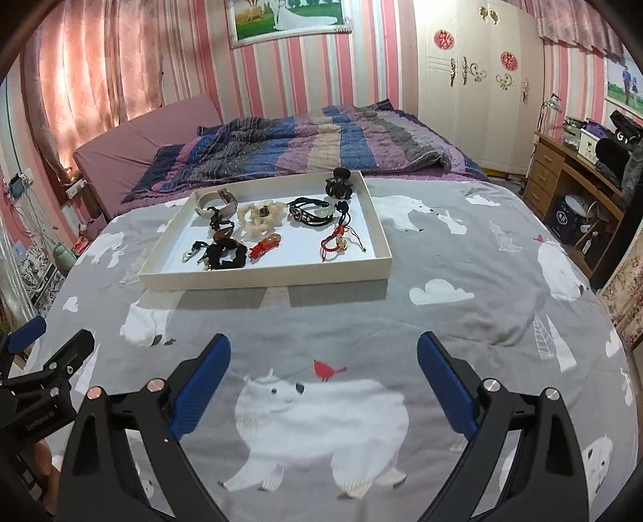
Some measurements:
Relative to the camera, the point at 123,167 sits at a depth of 3.9ft.
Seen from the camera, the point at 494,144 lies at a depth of 6.4ft.
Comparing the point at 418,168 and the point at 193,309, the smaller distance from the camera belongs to the point at 193,309.
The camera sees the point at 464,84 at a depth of 5.2ft.
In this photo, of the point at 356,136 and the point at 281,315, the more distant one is the point at 356,136.
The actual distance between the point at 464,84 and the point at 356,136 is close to 4.8ft.
